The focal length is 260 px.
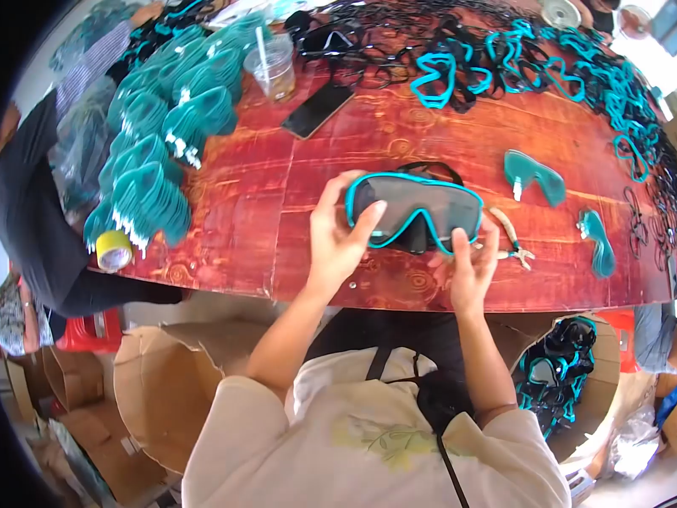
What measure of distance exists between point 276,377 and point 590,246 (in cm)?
66.0

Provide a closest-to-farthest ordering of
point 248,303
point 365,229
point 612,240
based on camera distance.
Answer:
point 365,229 < point 612,240 < point 248,303

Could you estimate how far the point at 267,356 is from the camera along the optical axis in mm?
319

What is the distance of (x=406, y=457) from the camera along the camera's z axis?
0.195 meters

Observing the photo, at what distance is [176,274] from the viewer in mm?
441

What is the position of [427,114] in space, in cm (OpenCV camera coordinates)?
(17.0, -28.5, 45.0)

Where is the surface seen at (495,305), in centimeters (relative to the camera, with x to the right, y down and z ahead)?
(26.0, 8.7, 37.3)

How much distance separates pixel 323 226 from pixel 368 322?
322 millimetres

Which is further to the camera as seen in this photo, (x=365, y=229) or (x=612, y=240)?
(x=612, y=240)

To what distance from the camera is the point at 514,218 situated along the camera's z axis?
39.6 cm

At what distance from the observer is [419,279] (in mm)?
399

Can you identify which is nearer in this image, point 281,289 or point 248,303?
point 281,289

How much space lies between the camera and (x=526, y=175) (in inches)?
15.33

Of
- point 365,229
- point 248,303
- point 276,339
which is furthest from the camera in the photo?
point 248,303

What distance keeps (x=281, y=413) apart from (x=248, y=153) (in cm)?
45.7

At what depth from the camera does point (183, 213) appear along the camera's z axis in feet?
1.406

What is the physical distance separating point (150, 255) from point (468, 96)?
75.4 centimetres

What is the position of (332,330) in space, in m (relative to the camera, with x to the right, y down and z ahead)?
(-0.014, 0.160, 0.533)

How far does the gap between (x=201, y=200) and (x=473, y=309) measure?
0.509 meters

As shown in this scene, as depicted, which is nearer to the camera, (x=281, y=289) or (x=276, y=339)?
(x=276, y=339)

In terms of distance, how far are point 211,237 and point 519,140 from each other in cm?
66.0

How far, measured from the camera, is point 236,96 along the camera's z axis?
461 millimetres

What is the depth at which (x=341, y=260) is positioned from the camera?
27.3 centimetres
